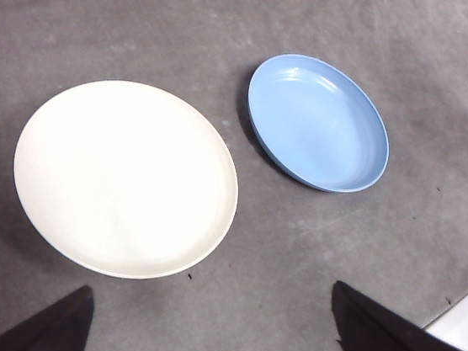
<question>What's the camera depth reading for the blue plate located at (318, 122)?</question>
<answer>That's 50.5 centimeters.</answer>
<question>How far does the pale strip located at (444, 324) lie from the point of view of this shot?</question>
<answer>44.1 centimeters.</answer>
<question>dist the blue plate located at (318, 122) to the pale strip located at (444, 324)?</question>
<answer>Looks like 28.4 centimeters.</answer>
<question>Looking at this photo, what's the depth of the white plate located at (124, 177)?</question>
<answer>Somewhere near 37.2 centimeters.</answer>
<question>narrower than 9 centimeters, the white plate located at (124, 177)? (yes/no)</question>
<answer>no</answer>
